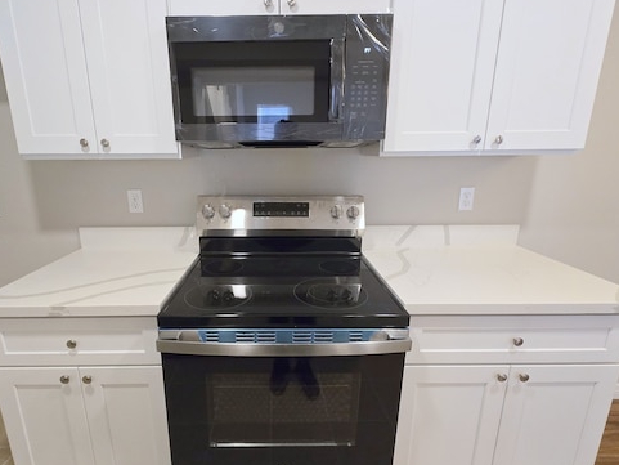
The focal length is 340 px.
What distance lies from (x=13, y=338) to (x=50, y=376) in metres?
0.18

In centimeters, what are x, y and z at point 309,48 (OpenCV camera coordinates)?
(-1, -63, 118)

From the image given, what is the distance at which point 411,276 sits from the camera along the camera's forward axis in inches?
54.6

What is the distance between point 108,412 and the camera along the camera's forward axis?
1.17 m

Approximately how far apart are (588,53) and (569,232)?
0.89 meters

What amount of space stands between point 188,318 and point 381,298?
0.64 meters

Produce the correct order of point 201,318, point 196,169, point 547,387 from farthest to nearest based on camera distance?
point 196,169 → point 547,387 → point 201,318

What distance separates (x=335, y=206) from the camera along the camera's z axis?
1578 millimetres

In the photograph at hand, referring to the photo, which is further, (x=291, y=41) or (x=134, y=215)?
(x=134, y=215)

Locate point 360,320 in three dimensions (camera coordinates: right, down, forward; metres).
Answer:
(0.15, 0.27, 1.07)

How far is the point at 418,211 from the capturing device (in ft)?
5.78

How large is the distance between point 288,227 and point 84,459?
121 cm

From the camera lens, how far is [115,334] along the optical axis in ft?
3.61

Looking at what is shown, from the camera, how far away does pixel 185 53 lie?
1144 millimetres

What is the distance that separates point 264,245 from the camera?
156 centimetres

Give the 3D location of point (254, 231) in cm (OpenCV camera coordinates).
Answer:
(-26, -1, 155)

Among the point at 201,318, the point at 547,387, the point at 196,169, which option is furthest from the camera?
the point at 196,169

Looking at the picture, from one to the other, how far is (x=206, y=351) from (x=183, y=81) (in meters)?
0.91

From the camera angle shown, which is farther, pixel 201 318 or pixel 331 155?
pixel 331 155

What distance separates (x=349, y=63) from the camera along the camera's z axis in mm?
1205

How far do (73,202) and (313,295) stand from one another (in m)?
1.31

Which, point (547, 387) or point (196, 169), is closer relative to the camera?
point (547, 387)

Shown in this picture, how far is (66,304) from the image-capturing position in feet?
3.47
